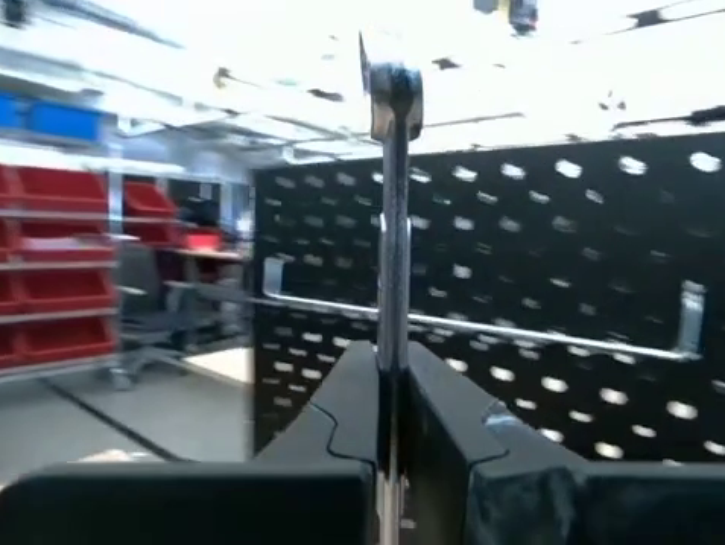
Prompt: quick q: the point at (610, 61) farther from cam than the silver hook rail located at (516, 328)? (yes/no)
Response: yes

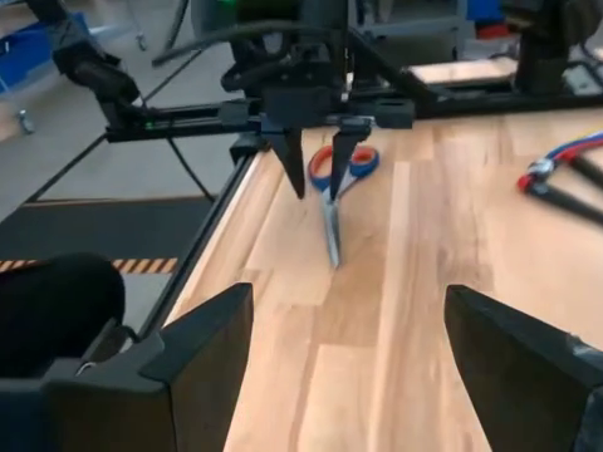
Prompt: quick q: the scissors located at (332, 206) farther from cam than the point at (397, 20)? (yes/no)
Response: no

